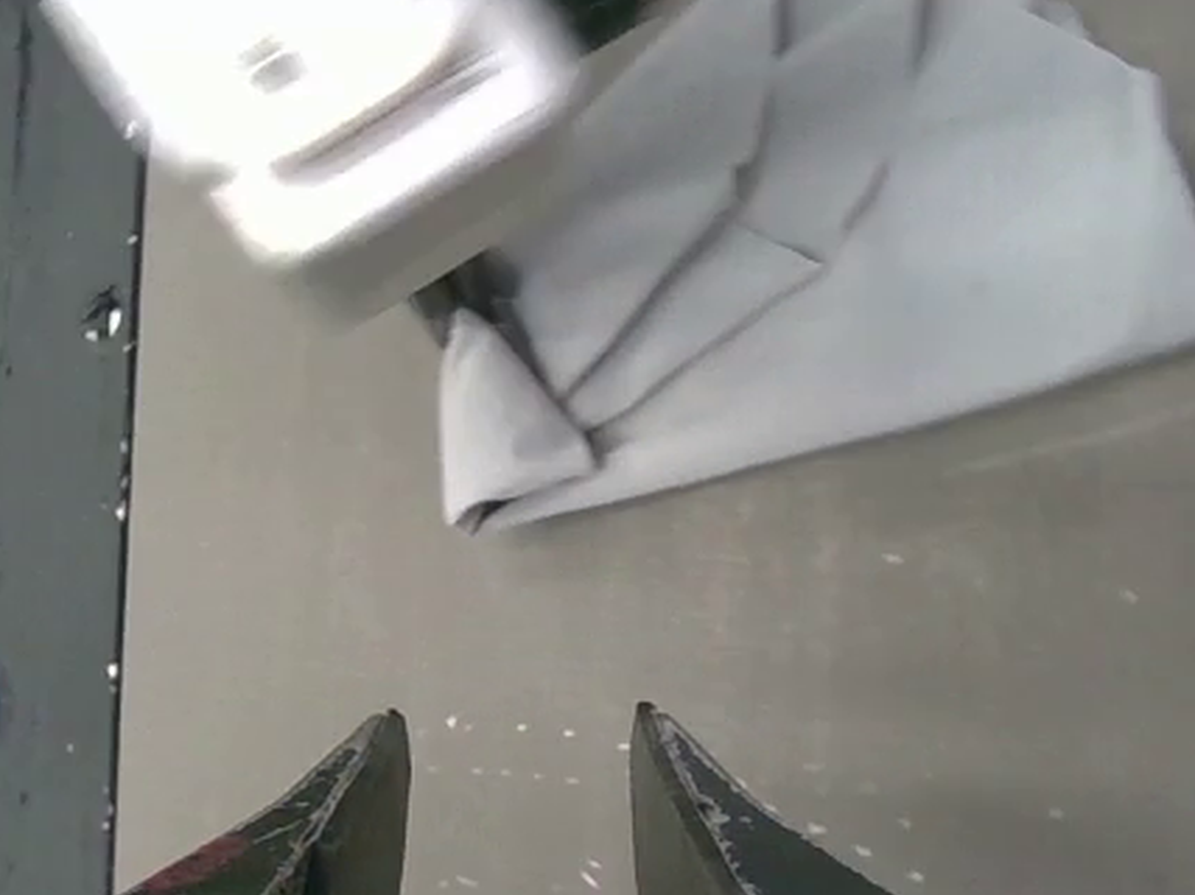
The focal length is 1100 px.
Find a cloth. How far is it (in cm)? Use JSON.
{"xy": [871, 202], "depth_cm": 25.1}
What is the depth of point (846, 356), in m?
0.252
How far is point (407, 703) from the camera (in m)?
0.309
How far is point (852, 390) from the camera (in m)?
0.252
